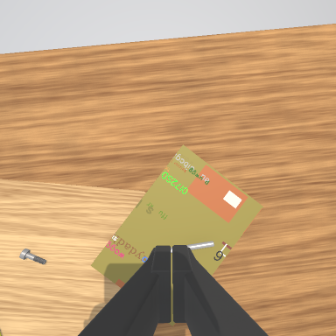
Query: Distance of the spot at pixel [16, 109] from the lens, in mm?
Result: Estimated at 283 mm.
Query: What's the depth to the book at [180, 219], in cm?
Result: 27.6 cm from the camera.
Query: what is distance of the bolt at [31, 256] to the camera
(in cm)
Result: 27.6 cm.
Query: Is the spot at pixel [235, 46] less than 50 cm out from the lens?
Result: Yep
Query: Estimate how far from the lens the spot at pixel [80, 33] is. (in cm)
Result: The depth is 110.2 cm.
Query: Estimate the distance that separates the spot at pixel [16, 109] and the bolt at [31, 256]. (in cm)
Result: approx 17.3 cm
